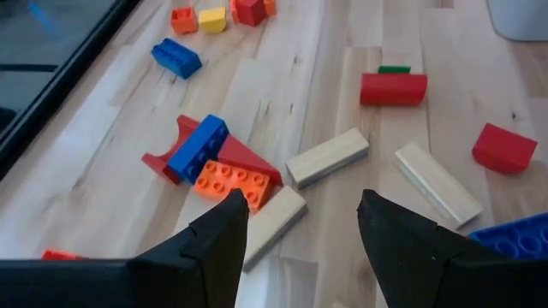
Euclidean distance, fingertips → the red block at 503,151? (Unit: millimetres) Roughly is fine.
about 211mm
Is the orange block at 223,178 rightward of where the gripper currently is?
no
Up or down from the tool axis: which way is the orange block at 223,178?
down
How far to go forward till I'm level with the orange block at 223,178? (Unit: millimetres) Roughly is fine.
about 131mm
